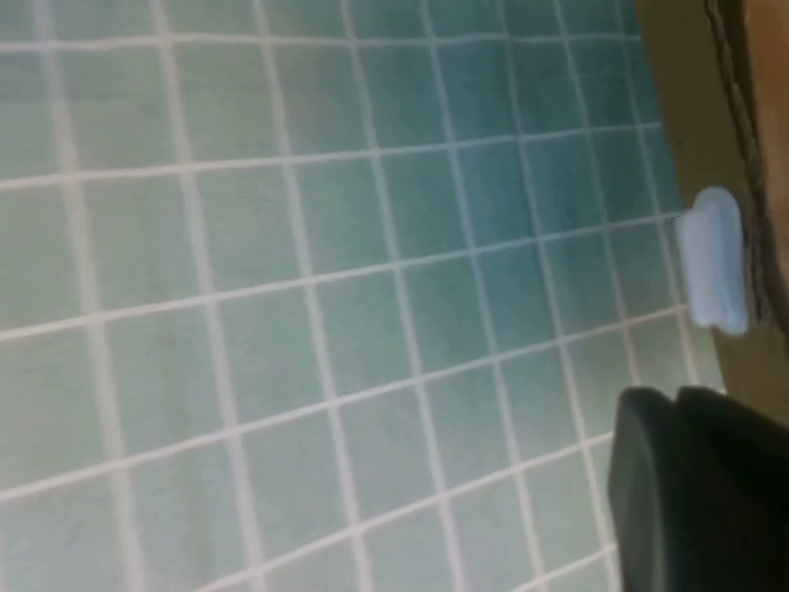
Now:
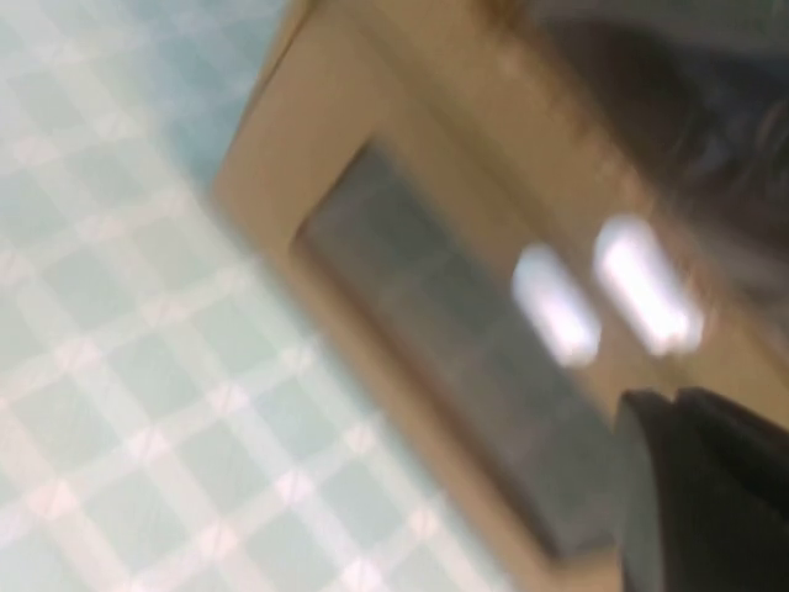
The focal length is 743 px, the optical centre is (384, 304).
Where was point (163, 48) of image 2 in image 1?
out of view
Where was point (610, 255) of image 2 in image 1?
out of view
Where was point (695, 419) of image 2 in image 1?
on the gripper
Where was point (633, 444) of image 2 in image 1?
on the gripper
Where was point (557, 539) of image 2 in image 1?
out of view
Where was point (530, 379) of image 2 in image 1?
out of view
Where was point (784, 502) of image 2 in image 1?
on the gripper
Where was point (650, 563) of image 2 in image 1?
on the gripper
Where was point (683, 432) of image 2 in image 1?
on the gripper
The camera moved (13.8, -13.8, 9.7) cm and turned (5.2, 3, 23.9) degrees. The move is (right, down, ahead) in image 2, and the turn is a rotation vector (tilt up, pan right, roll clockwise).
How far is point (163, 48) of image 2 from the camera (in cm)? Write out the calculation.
In image 1: out of view, so can't triangulate
Estimated depth ~ 40.3 cm
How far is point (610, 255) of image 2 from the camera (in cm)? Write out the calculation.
In image 1: out of view, so can't triangulate
Estimated depth ~ 22.2 cm
